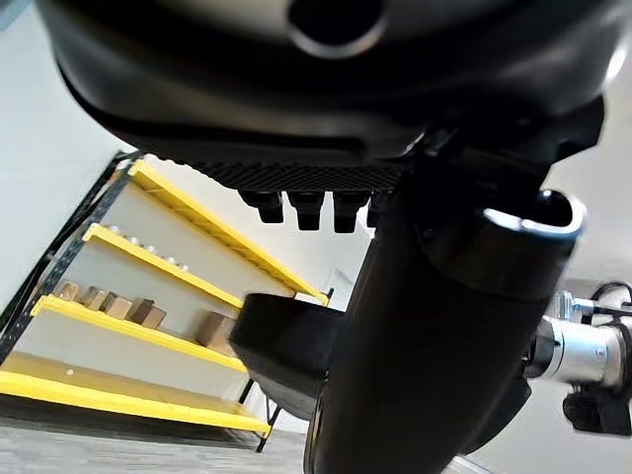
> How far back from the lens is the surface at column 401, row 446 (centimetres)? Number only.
8.6
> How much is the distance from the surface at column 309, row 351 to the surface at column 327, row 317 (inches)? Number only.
0.9
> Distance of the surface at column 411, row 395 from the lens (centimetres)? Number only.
8.1
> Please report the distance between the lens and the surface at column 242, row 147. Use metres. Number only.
0.069
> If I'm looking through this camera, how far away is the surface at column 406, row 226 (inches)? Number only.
2.8
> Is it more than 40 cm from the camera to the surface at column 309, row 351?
no
